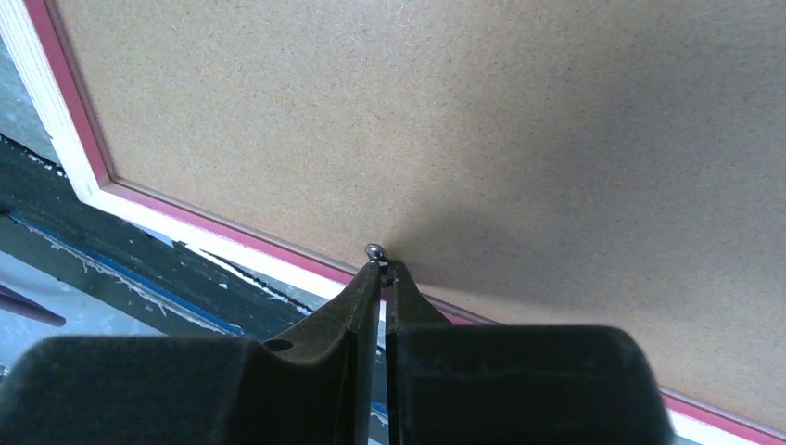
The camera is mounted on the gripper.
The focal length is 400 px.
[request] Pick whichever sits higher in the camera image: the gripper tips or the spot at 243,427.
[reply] The gripper tips.
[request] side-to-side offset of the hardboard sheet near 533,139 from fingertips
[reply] 40 millimetres right.
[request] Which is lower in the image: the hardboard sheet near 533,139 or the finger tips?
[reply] The finger tips.
